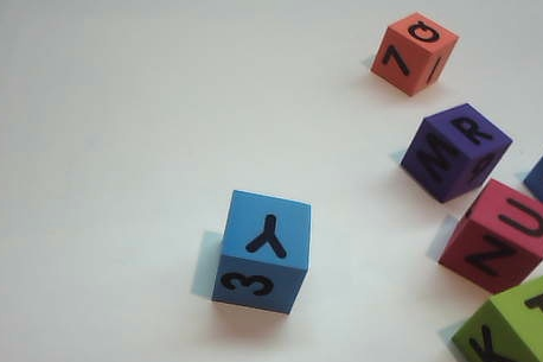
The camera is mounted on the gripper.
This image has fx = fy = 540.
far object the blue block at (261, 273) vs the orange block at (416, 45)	The orange block.
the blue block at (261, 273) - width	4.9 centimetres.
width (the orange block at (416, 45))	6.9 centimetres.
